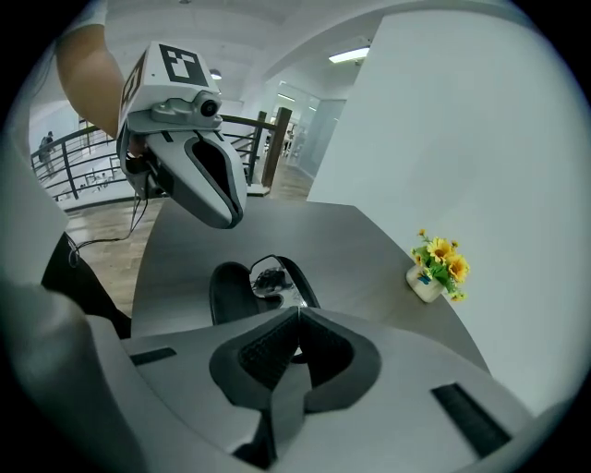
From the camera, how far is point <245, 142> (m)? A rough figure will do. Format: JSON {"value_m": 2.35}
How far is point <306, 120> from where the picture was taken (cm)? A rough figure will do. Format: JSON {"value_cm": 332}
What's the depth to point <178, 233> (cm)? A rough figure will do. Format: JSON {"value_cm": 24}
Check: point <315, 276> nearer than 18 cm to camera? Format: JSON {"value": false}
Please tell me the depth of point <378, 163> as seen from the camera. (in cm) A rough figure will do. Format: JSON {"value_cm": 56}
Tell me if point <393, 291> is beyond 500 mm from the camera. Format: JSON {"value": false}
